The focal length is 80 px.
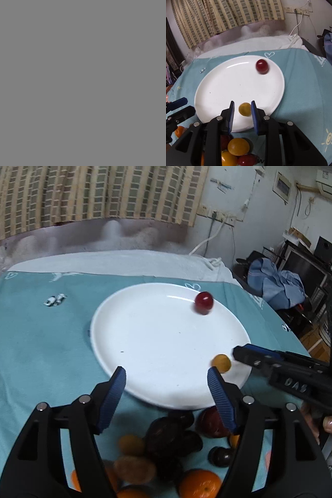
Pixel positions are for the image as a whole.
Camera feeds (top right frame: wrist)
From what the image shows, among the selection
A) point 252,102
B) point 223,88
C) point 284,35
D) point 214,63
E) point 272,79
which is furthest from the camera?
point 284,35

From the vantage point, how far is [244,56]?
11.01 inches

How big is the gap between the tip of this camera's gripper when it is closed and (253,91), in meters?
0.075

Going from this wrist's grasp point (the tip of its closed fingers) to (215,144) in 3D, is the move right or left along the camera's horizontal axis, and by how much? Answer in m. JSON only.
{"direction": "left", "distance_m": 0.016}

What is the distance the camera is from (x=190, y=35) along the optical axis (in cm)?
75.5

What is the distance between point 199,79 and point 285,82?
0.353 metres

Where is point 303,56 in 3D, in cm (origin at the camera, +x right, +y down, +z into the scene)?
(18.9, -8.9, 21.0)

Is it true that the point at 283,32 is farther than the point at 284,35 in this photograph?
Yes

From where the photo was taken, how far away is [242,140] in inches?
4.26

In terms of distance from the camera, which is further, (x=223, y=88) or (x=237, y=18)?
(x=237, y=18)

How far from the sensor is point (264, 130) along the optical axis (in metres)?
0.066

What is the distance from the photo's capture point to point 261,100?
176 millimetres

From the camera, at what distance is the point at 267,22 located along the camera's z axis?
71.1cm

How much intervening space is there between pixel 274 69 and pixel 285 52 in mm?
123

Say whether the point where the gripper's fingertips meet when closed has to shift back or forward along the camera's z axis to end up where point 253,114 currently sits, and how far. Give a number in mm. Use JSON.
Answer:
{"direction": "back", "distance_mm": 33}

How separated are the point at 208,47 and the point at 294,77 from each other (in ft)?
4.120

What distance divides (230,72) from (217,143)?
0.254 meters

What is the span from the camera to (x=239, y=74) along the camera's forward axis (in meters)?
0.260

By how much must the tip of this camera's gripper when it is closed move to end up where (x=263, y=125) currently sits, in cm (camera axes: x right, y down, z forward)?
(2.3, 0.7, -5.6)

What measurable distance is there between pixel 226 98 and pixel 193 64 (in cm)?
51.6

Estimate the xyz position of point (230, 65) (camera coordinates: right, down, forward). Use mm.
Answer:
(-70, -68, 288)

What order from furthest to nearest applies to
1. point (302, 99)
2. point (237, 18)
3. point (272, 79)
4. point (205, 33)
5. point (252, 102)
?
point (205, 33) > point (237, 18) > point (272, 79) > point (302, 99) > point (252, 102)

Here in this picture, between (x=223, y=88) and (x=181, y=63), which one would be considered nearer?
(x=223, y=88)

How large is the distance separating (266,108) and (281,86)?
5.7 centimetres

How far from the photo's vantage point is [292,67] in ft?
0.666

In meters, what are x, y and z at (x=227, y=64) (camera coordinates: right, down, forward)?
(-0.081, -0.071, 0.288)

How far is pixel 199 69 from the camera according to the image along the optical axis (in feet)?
1.259
